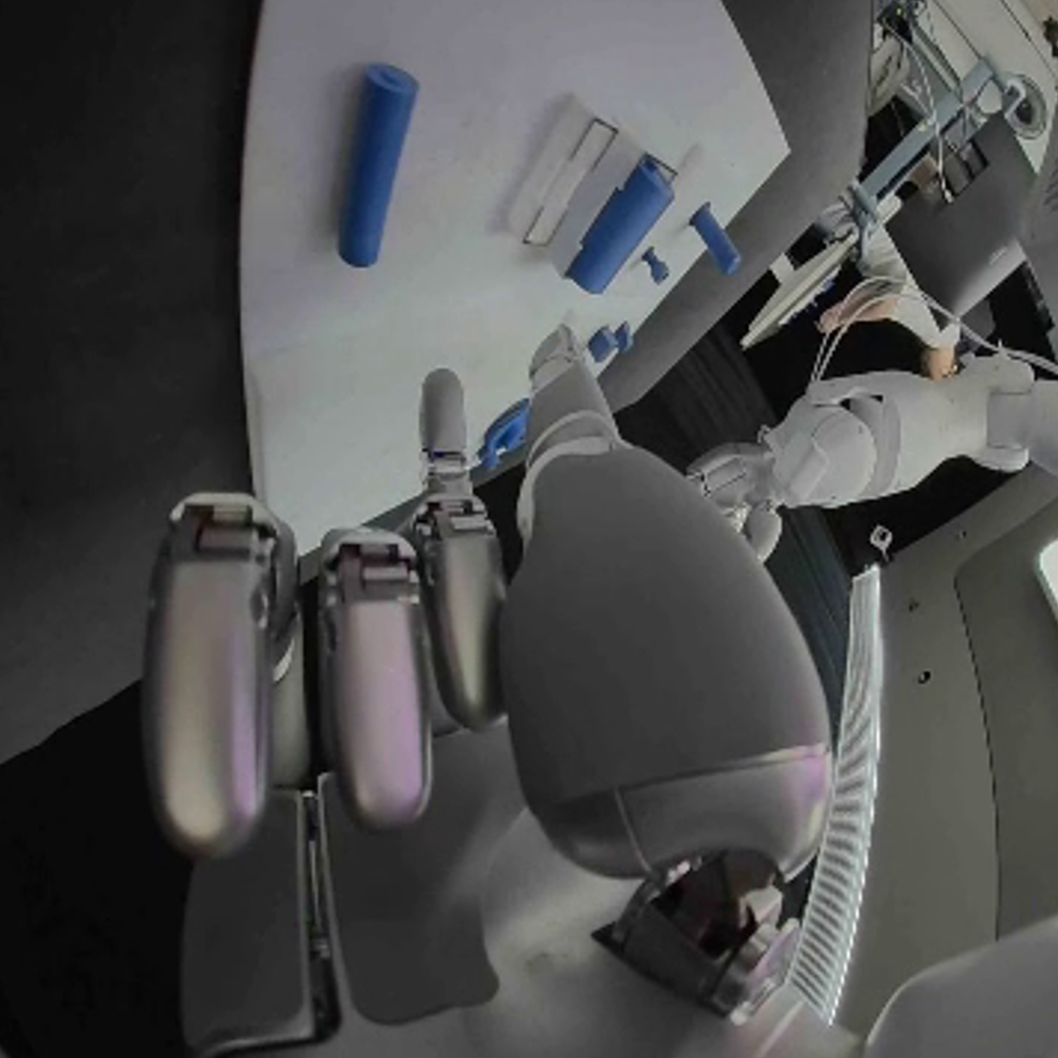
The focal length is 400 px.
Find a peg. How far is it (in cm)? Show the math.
Pixel: (378, 167)
Endpoints: (359, 267), (392, 67)
Span in the image = √((392 − 359)² + (267 − 67)²) = 203 px
True span ≈ 5.1 cm
Distance from the camera = focal length × true span ÷ span in the image = 400 × 5.1 ÷ 203 = 10.0 cm
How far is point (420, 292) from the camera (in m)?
0.173
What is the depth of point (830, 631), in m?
1.745
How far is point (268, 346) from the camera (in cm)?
13.7
